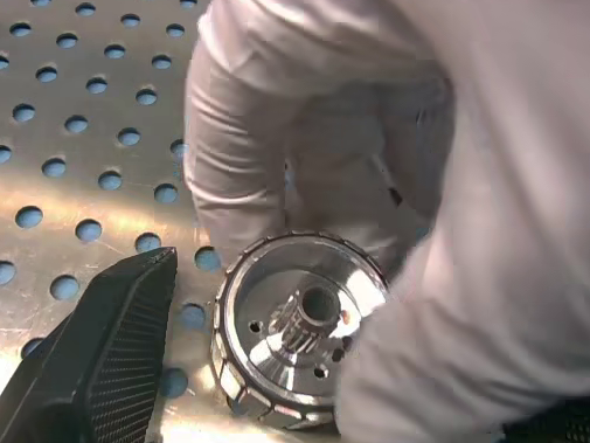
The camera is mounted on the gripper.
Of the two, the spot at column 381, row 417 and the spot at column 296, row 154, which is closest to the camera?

the spot at column 381, row 417

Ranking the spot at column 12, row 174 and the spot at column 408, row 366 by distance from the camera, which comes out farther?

the spot at column 12, row 174

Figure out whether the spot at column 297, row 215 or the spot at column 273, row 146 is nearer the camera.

the spot at column 273, row 146

